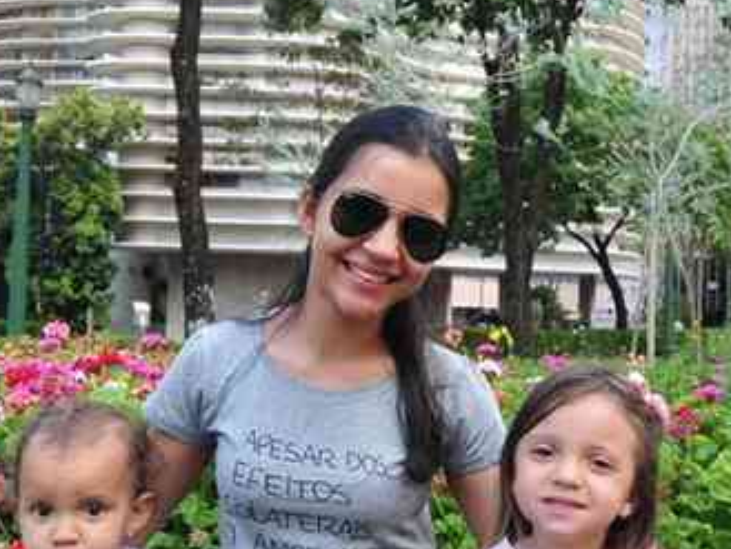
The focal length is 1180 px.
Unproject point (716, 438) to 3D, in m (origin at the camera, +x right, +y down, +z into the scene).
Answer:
(1.45, 0.68, 4.82)

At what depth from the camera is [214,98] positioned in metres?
49.9

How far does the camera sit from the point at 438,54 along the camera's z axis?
83.5ft

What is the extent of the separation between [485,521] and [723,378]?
17.7ft

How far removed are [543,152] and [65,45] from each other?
47460 millimetres

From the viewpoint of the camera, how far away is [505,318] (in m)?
18.6

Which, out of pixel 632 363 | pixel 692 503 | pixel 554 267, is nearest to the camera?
pixel 692 503

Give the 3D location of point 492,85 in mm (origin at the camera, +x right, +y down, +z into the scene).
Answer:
(1985, -2951, 18369)

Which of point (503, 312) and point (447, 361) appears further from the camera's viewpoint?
point (503, 312)

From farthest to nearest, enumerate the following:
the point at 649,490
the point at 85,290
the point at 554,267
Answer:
the point at 554,267 > the point at 85,290 > the point at 649,490

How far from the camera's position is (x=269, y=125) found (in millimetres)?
38829

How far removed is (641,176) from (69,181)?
1126 inches

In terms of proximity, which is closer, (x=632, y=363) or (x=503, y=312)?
(x=632, y=363)

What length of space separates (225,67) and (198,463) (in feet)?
161

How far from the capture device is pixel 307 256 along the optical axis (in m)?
2.56

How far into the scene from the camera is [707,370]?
8.36 m

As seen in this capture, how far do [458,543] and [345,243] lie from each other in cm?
194

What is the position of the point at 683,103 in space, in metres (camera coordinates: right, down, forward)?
(4.60, -2.48, 16.89)

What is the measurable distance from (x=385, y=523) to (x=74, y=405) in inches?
27.5

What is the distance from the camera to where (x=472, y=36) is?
18812 millimetres

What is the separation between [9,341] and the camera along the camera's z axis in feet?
36.6

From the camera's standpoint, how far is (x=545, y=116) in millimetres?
18630

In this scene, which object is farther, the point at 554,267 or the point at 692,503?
the point at 554,267
